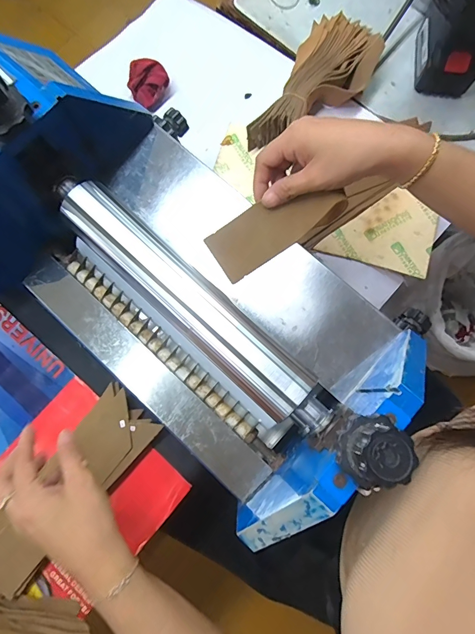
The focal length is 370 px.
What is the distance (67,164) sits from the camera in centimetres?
33.6

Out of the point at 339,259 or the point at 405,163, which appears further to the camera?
the point at 339,259

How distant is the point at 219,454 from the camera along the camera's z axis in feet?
1.188

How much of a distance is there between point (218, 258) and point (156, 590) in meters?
0.287

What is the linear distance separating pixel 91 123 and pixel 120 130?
38mm

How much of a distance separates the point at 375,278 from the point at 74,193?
0.382 metres

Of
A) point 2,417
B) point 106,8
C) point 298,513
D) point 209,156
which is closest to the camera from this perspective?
point 298,513

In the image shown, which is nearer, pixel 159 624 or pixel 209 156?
pixel 159 624

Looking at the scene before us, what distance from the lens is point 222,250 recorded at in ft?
1.185

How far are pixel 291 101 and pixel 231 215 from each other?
240 millimetres

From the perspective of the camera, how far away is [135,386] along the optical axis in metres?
0.377

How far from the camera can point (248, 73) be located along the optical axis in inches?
22.31

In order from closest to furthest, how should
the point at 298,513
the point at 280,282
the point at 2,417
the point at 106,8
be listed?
the point at 298,513
the point at 280,282
the point at 2,417
the point at 106,8

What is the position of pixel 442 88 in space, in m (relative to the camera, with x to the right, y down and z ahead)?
(0.300, -0.334, 0.542)

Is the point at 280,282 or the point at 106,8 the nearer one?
the point at 280,282

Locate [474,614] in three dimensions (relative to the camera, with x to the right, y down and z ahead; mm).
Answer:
(120, 151, 189)

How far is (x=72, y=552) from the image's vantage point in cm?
28.3

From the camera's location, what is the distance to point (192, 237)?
1.197ft

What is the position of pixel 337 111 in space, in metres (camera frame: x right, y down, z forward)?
(0.146, -0.302, 0.546)

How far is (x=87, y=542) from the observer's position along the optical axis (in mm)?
282

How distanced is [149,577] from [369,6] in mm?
809

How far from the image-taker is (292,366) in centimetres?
30.1

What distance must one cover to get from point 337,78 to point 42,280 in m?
0.464
